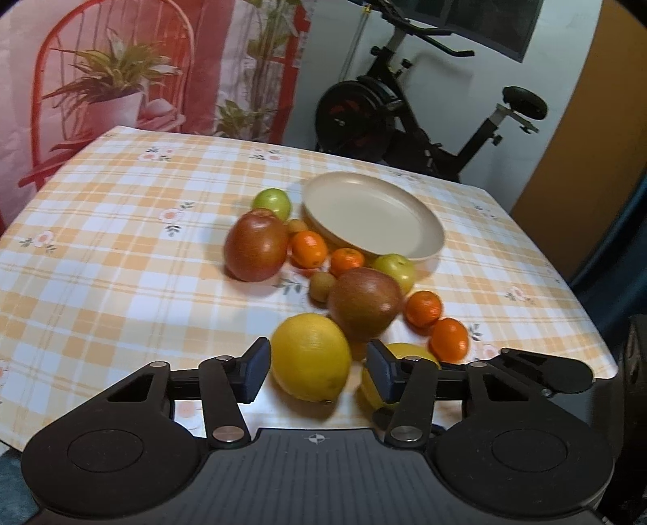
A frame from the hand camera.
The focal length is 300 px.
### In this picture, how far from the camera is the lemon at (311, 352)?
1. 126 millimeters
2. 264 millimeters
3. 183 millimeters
3

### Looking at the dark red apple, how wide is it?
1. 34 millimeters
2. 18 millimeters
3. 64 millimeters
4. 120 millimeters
3

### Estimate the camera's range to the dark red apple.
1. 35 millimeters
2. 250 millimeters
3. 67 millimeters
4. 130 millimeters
2

